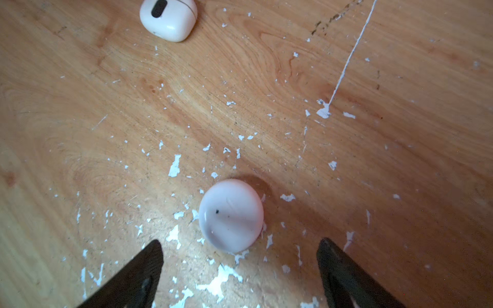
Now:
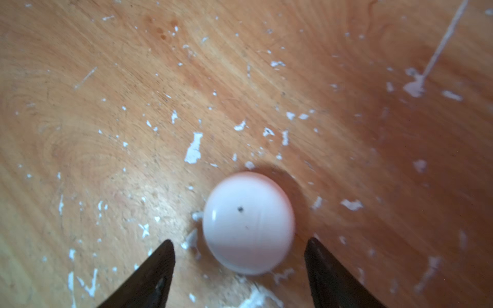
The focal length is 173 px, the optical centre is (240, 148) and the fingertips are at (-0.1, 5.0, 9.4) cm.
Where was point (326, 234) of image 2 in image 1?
[271, 221]
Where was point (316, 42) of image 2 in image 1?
[256, 87]
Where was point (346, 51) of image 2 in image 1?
[276, 91]
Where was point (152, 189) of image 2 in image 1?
[145, 198]
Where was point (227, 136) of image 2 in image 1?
[198, 155]
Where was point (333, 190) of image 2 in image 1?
[273, 188]
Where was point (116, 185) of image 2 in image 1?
[119, 197]
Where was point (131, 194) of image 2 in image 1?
[130, 203]
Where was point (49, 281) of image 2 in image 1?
[66, 276]
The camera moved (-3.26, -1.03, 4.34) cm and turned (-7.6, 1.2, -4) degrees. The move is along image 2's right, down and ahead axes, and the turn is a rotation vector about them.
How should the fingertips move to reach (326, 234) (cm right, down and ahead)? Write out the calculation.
Match in image 1: (271, 221)
Lens distortion: small
With the camera's turn undone = (271, 221) rotated by (7.6, -1.2, 4) degrees = (262, 197)
Shift in x = 262 - 326 = -64 px
Pixels from centre = 262 - 240 = 22 px
Depth = (focal length · move right - pixels from centre · move ahead) / shift = (173 · (-3.26) - 22 · 4.34) / (-64) = (-563.98 - 95.48) / (-64) = -659.46 / (-64) = 10.3 cm
Right of the camera ≈ 5.2 cm
Down from the camera ≈ 4.8 cm
Offset = (right, down, depth) - fingertips = (5.2, 4.8, 10.3) - (-0.1, 5.0, 9.4) = (5.3, -0.2, 0.9) cm
Between the fingers? no
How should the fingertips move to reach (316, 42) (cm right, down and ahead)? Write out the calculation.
Match in image 1: (256, 87)
Lens distortion: small
With the camera's turn undone = (256, 87) rotated by (7.6, -1.2, 4) degrees = (258, 61)
Shift in x = 258 - 316 = -58 px
Pixels from centre = 258 - 240 = 18 px
Depth = (focal length · move right - pixels from centre · move ahead) / shift = (173 · (-3.26) - 18 · 4.34) / (-58) = (-563.98 - 78.12) / (-58) = -642.1 / (-58) = 11.1 cm
Right of the camera ≈ 4.9 cm
Down from the camera ≈ -6.4 cm
Offset = (right, down, depth) - fingertips = (4.9, -6.4, 11.1) - (-0.1, 5.0, 9.4) = (5.0, -11.4, 1.7) cm
Between the fingers? no
